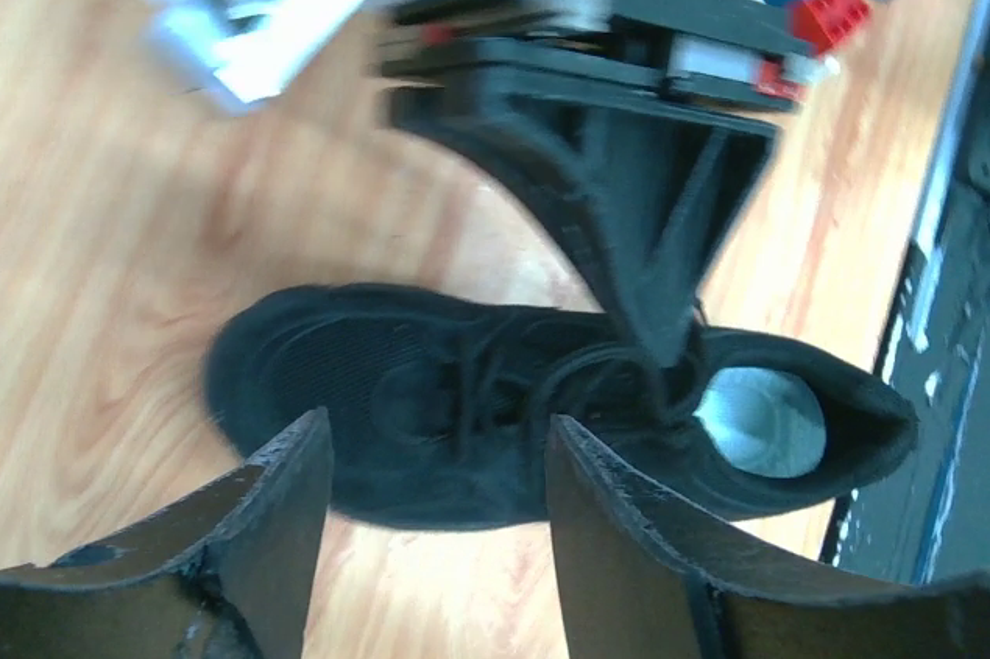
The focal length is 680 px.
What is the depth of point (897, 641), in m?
0.041
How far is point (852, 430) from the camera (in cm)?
26.9
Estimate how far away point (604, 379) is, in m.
0.237
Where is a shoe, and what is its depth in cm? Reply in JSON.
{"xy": [438, 373], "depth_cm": 24.5}
